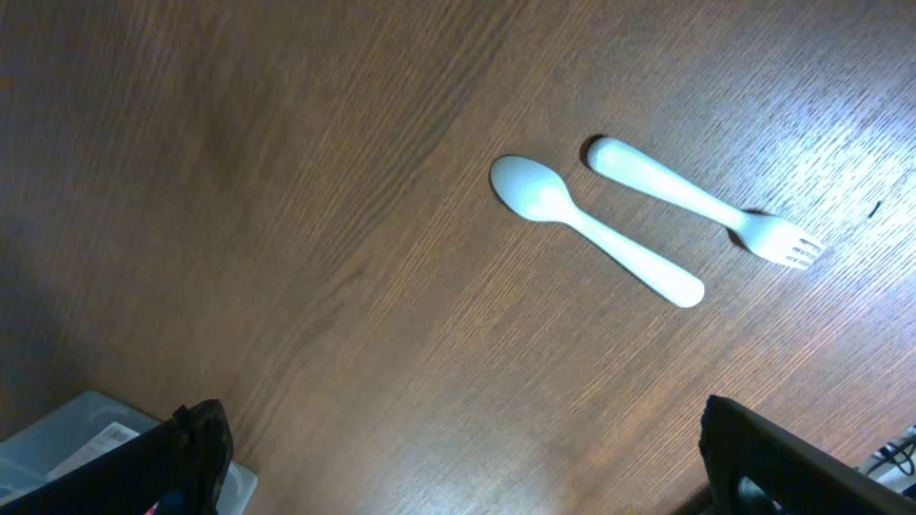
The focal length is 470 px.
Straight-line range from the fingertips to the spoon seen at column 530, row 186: 8.2 inches.
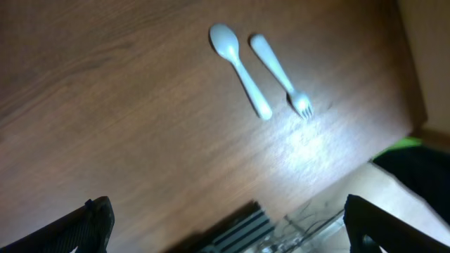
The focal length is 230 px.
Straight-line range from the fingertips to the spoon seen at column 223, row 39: 10.5 inches.
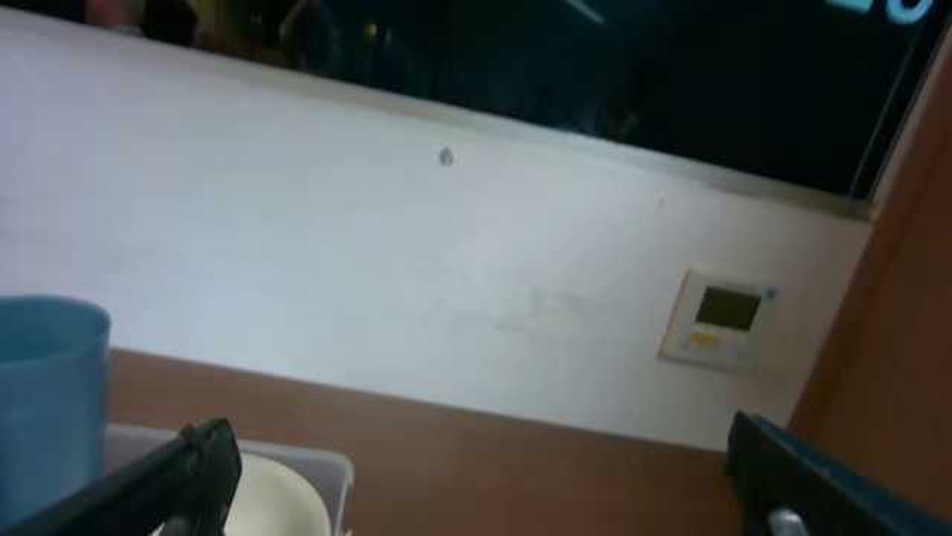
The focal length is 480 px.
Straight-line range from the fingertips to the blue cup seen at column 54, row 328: 14.1 inches.
